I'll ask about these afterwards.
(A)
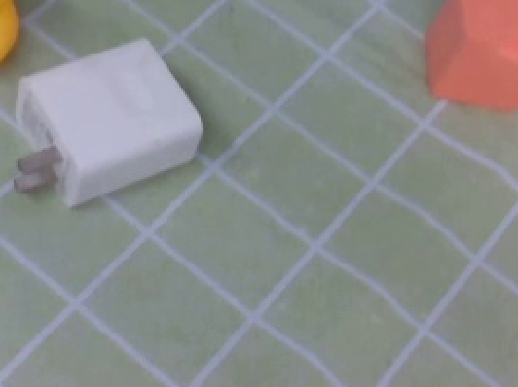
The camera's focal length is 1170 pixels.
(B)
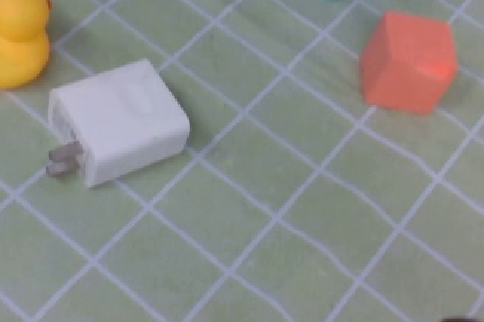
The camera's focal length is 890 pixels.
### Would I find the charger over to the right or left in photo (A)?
Left

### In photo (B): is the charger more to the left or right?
Left

